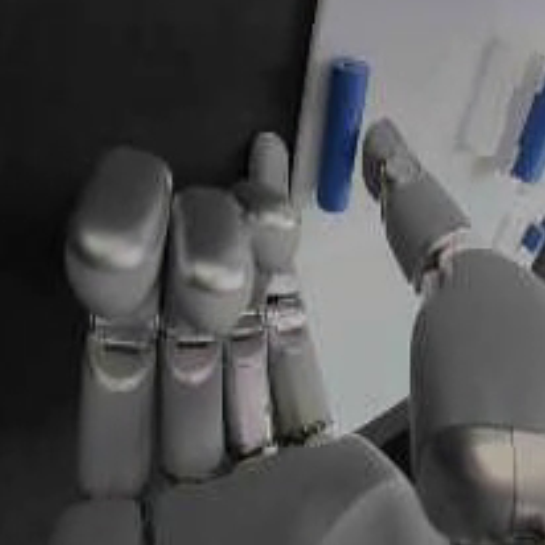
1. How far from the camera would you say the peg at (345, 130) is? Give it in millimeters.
129
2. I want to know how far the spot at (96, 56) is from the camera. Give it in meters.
0.095
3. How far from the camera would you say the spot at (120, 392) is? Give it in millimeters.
83
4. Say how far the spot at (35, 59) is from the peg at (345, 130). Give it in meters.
0.110
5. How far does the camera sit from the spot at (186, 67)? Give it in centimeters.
10.9
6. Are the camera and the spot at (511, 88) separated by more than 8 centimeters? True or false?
True
